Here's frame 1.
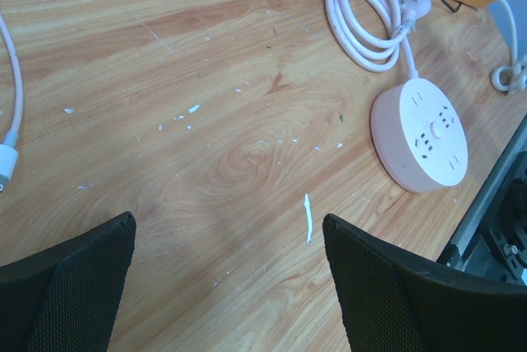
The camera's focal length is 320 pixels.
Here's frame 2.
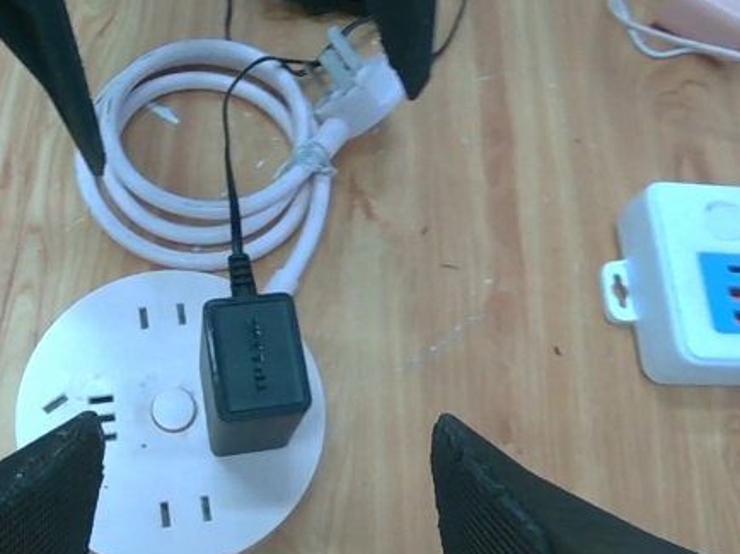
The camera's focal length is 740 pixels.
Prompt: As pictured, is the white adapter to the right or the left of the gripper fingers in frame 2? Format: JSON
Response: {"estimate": "left"}

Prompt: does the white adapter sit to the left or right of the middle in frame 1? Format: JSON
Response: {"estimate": "right"}

